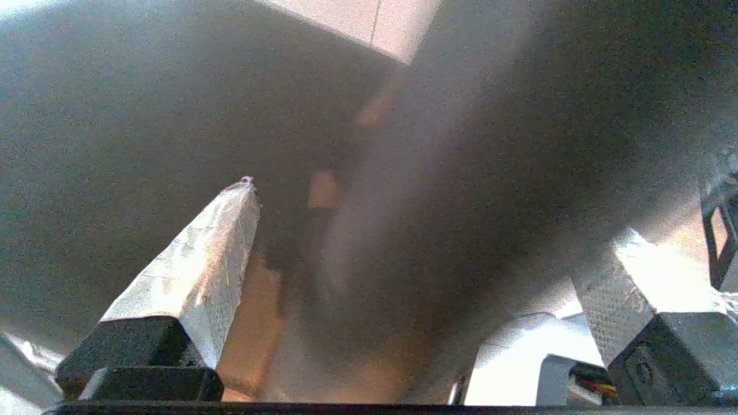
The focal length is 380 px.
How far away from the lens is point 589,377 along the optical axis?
0.579 metres
